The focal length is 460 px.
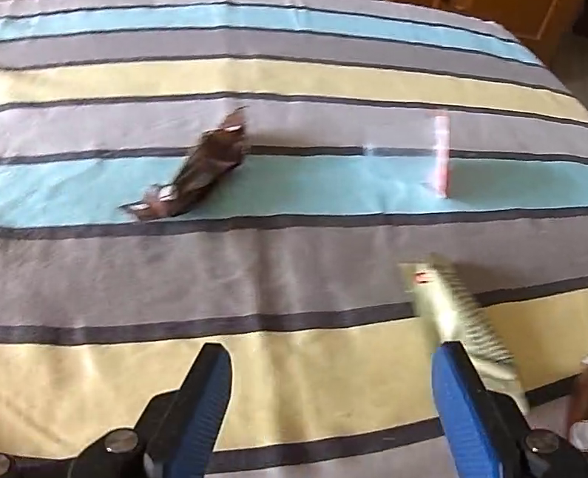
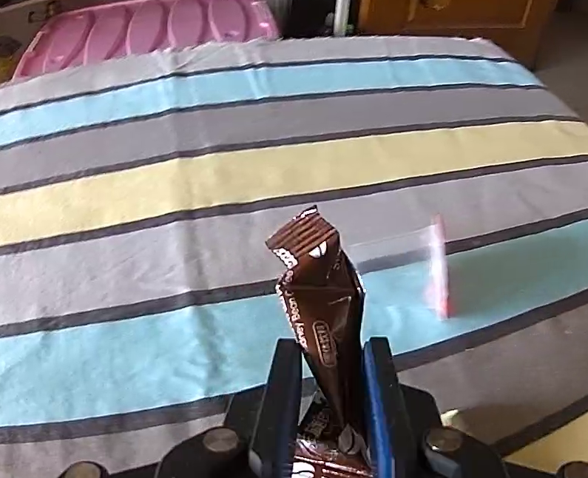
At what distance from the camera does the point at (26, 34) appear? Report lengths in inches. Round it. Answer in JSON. {"value_in": 38}
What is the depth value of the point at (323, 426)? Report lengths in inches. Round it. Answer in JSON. {"value_in": 5}
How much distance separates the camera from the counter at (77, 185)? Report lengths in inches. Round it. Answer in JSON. {"value_in": 10}
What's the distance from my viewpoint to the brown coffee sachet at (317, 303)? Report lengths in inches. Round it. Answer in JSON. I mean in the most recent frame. {"value_in": 5}
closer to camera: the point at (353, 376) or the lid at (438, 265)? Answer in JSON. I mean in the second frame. {"value": "point at (353, 376)"}
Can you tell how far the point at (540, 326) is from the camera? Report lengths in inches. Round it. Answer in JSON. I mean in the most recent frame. {"value_in": 8}
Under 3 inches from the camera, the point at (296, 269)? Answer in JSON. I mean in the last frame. {"value": false}
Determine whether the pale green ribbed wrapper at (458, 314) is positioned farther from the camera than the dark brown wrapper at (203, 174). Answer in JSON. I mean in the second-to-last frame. {"value": false}
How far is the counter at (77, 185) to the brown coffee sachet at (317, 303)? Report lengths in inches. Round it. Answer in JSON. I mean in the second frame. {"value_in": 7}
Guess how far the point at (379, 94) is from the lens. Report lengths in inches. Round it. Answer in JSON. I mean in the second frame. {"value_in": 13}
